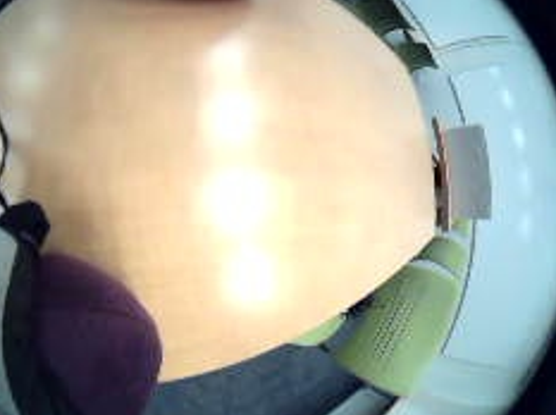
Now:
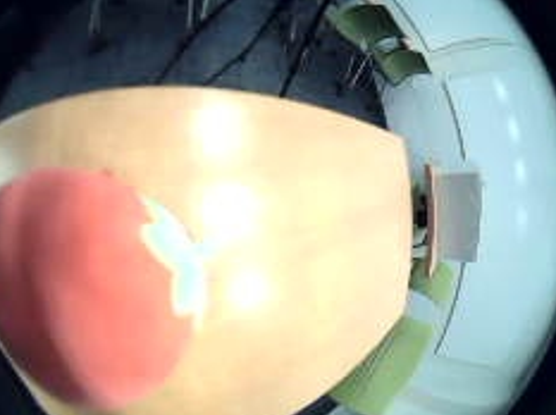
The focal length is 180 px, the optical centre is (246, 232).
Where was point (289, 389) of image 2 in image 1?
[359, 185]
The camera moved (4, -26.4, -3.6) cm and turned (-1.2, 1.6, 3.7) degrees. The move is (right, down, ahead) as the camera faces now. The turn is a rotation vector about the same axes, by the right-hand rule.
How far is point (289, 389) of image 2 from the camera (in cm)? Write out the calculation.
In image 1: (359, 185)
Lens distortion: too large to triangulate
Depth by eye ≈ 18.6 cm
